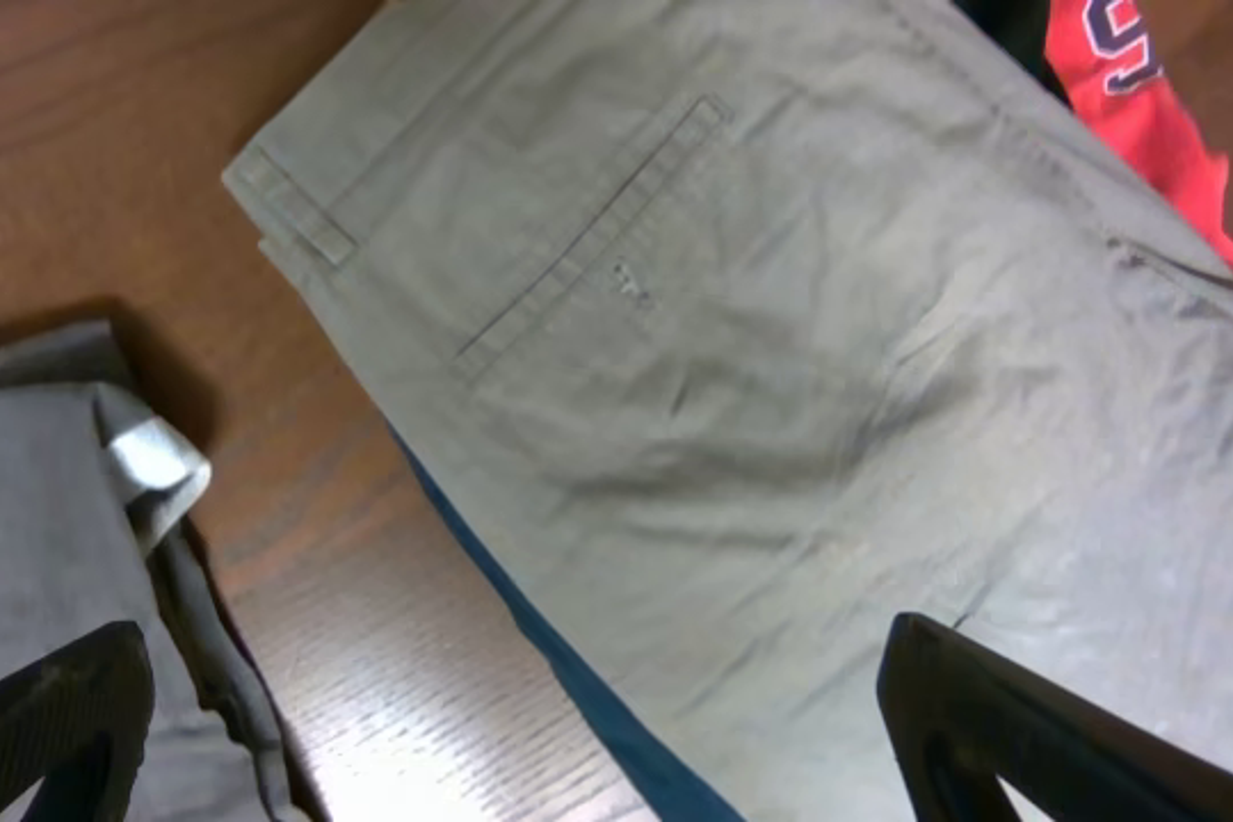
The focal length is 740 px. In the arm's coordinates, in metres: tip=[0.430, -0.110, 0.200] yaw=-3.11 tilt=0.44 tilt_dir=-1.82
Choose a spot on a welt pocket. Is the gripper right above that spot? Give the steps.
Welt pocket: at (706, 115)
Where the gripper would land: (447, 499)
Offset right in the image ≈ 0.093 m
Offset up in the image ≈ 0.143 m
Image right, in the arm's axes = (cos(yaw), sin(yaw)) = (cos(-3.11), sin(-3.11)) = (-1.000, -0.032)
Image up, in the arm's axes = (-sin(yaw), cos(yaw)) = (0.032, -1.000)
Move = offset right · image right + offset up · image up = 0.093 · (-1.000, -0.032) + 0.143 · (0.032, -1.000) = (-0.088, -0.146) m
Goal = tip + move = (0.430, -0.110) + (-0.088, -0.146) = (0.342, -0.256) m
Distance to move = √((-0.088)² + (-0.146)²) = 0.170 m
Lined up (within 0.02 m)? 0.170 ≥ 0.02, so no
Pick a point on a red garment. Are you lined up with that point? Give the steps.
Red garment: at (1133, 113)
Where the gripper would land: (447, 499)
Offset right in the image ≈ 0.298 m
Offset up in the image ≈ 0.167 m
Image right, in the arm's axes = (cos(yaw), sin(yaw)) = (cos(-3.11), sin(-3.11)) = (-1.000, -0.032)
Image up, in the arm's axes = (-sin(yaw), cos(yaw)) = (0.032, -1.000)
Move = offset right · image right + offset up · image up = 0.298 · (-1.000, -0.032) + 0.167 · (0.032, -1.000) = (-0.293, -0.177) m
Goal = tip + move = (0.430, -0.110) + (-0.293, -0.177) = (0.137, -0.287) m
Distance to move = √((-0.293)² + (-0.177)²) = 0.342 m
Lined up (within 0.02 m)? 0.342 ≥ 0.02, so no
